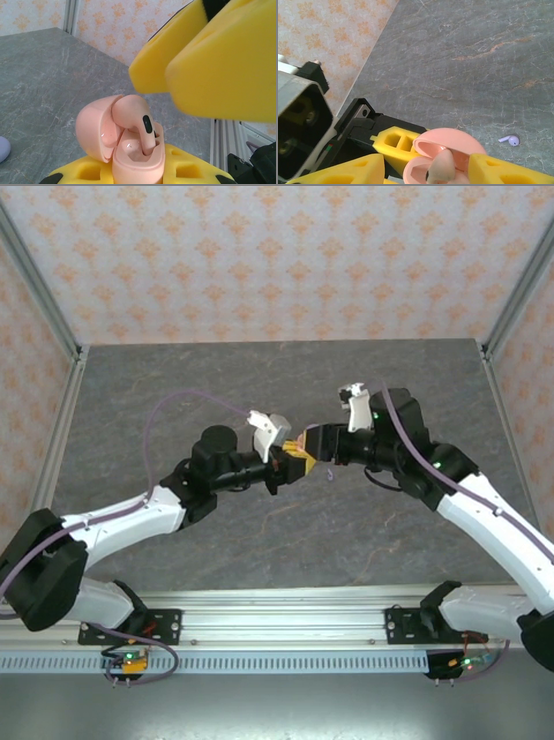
required lateral move for the lilac earbud located at (510, 140)	Right
the lilac earbud located at (510, 140) forward offset from the fingertips along the tool axis	7 in
